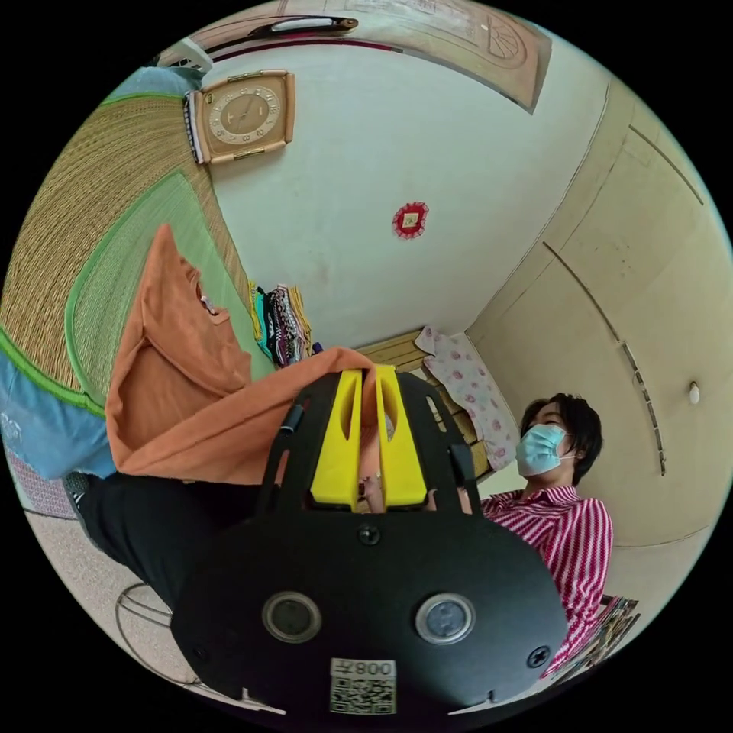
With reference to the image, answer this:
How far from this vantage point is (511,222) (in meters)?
1.618

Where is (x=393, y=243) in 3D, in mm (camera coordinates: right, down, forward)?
(184, -1034, 1539)

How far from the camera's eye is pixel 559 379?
7.302ft

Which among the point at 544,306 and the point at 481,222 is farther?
the point at 544,306

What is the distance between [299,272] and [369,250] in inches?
22.57

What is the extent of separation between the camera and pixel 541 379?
249.2 cm

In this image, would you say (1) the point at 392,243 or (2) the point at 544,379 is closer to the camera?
(1) the point at 392,243

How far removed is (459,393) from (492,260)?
1.703 meters

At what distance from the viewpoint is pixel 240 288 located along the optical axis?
1.081 meters

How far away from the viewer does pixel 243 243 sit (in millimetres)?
1047

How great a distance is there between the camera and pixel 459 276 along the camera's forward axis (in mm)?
2227

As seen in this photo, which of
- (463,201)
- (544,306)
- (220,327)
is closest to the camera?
(220,327)

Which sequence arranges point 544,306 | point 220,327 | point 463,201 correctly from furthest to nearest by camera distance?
point 544,306 > point 463,201 > point 220,327

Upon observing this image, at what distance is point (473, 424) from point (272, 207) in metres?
2.838

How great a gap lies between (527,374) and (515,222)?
6.933 feet

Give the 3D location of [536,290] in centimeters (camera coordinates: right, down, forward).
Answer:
(226.4, -110.7, 227.3)

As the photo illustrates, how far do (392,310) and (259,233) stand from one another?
65.43 inches

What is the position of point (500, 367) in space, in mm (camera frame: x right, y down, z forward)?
(2152, -66, 3166)

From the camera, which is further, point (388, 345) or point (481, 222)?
point (388, 345)

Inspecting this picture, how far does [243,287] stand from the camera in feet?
3.785

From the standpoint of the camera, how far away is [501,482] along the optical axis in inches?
86.93

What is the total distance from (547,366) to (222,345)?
3.434 metres

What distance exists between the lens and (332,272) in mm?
1603
